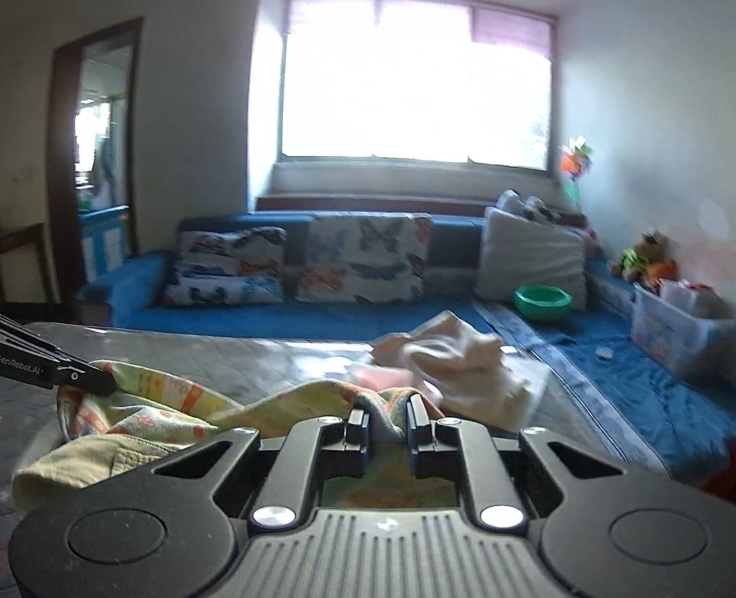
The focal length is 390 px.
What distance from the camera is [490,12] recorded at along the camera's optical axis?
2269 millimetres

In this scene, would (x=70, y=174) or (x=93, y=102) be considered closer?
(x=70, y=174)

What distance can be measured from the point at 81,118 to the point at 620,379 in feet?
16.04

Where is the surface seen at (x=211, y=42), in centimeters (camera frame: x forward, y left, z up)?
(176.6, 92.9, 149.4)

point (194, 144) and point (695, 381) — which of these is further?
point (194, 144)

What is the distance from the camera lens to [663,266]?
4.623ft

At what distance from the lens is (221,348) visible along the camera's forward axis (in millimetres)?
678

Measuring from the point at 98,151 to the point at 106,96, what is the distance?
0.62 m

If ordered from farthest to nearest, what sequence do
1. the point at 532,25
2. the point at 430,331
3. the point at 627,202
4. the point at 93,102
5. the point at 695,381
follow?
the point at 93,102 > the point at 532,25 > the point at 627,202 > the point at 695,381 > the point at 430,331

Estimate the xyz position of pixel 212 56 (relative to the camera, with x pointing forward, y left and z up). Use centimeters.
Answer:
(179.9, 91.9, 140.4)

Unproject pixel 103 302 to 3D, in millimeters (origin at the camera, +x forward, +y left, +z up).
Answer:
(1367, 1126, -5)

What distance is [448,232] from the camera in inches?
78.83

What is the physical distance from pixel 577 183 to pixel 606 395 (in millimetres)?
1778

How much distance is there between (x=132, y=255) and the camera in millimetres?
2188

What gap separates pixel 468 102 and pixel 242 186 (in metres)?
1.74

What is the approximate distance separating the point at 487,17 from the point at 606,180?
5.175 feet

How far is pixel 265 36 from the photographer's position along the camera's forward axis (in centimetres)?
196.0

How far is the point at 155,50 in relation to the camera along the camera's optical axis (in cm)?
174.6

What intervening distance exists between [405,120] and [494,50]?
924 millimetres

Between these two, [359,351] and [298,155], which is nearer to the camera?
[359,351]

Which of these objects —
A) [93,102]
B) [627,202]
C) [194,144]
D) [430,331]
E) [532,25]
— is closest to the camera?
[430,331]

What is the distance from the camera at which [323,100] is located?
2.57 meters

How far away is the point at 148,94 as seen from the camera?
184.3 centimetres
